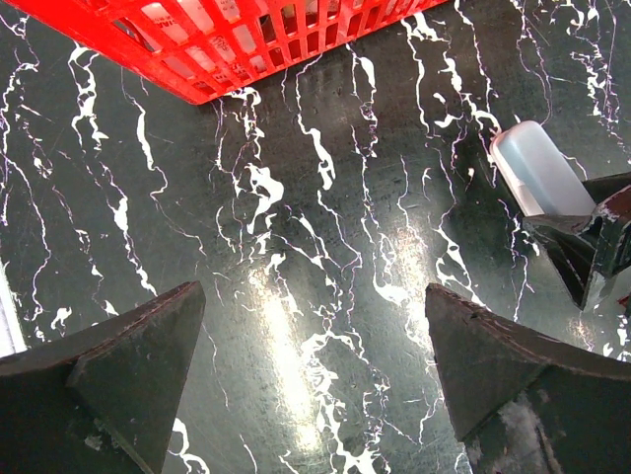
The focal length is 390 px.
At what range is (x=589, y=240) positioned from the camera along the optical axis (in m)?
0.22

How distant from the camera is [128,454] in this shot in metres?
0.09

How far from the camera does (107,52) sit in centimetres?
18.4

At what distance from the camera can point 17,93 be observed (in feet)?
1.06

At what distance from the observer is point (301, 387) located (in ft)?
1.08

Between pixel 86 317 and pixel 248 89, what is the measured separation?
0.787ft

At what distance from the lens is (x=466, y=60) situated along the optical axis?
1.056 ft

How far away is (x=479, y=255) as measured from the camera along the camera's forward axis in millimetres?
326

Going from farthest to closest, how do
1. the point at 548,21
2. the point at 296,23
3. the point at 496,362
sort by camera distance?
1. the point at 548,21
2. the point at 296,23
3. the point at 496,362

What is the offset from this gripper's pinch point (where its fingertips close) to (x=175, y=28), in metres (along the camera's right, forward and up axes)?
(-0.070, 0.044, 0.127)

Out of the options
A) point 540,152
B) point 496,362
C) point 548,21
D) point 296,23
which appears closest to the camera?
point 496,362

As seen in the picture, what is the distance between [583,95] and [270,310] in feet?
1.06

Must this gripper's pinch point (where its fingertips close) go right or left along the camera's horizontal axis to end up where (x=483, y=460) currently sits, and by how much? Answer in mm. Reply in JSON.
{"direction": "right", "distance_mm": 44}

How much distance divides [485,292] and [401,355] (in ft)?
0.29

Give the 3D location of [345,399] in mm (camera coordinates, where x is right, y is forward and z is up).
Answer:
(25, 330, -136)

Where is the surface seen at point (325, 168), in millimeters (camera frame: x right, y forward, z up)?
(7, 325, 61)

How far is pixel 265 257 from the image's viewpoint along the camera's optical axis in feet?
1.07

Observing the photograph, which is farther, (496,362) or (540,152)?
(540,152)

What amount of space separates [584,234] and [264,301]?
0.762 feet

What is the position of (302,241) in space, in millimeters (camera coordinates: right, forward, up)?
(-12, 326, -1)

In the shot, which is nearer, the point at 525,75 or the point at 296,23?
the point at 296,23

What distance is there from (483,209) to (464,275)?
58 millimetres

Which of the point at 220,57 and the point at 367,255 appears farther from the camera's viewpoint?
the point at 367,255

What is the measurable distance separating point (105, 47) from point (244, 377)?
0.851 ft

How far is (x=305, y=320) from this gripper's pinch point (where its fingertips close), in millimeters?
185

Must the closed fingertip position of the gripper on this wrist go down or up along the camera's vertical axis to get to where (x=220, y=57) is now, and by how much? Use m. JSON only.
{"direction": "up", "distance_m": 0.133}

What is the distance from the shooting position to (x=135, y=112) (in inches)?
12.74
